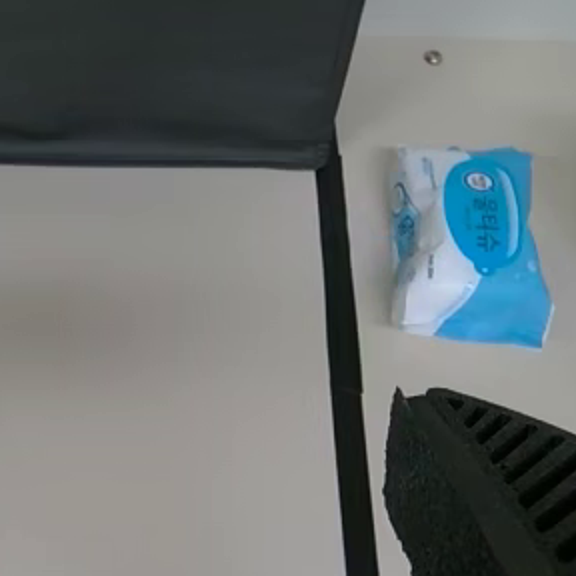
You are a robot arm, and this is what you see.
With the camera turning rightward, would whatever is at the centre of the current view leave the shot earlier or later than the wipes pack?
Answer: earlier
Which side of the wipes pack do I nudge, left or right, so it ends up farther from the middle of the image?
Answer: left
